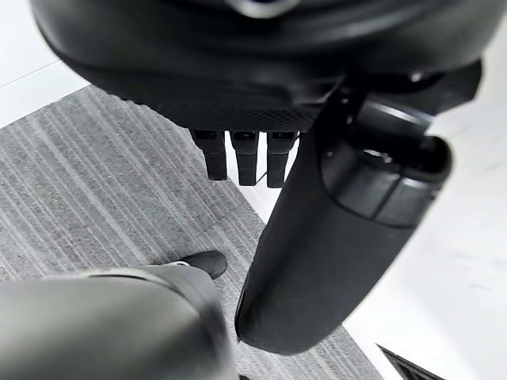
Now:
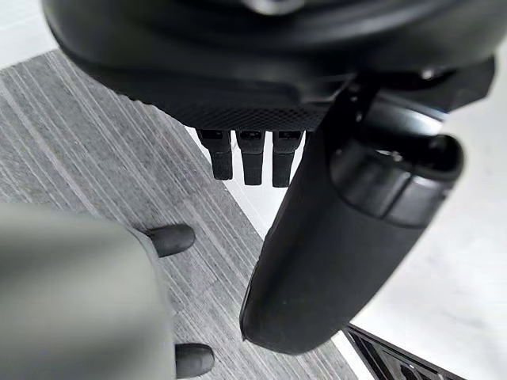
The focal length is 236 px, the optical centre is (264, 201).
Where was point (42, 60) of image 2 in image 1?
[73, 99]
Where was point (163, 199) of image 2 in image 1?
[194, 226]
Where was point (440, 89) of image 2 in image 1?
on the gripper
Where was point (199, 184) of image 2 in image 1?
[227, 208]
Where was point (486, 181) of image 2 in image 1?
out of view
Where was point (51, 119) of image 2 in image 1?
[85, 156]
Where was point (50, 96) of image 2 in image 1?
[83, 134]
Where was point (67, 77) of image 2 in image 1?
[98, 113]
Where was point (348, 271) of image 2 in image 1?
on the gripper
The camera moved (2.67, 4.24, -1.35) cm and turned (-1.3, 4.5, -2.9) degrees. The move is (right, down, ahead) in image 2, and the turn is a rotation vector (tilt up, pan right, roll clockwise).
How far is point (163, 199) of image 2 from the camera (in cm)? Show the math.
Match in image 1: (194, 226)
Lens distortion: small
Corrected for the turn = (194, 226) rotated by (1.3, -4.5, 2.9) degrees = (172, 217)
Disparity in y = 217 - 199 = 18 px
Pixels from centre = 217 - 201 = 16 px
Depth = (focal length * move down - pixels from centre * move ahead) / disparity = (236 * 4.24 - 16 * (-1.35)) / 18 = (1000.64 - (-21.6)) / 18 = 1022.24 / 18 = 56.8 cm
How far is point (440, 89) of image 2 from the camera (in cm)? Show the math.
Match in image 1: it moves with the camera, so can't triangulate
Depth ≈ 4.4 cm
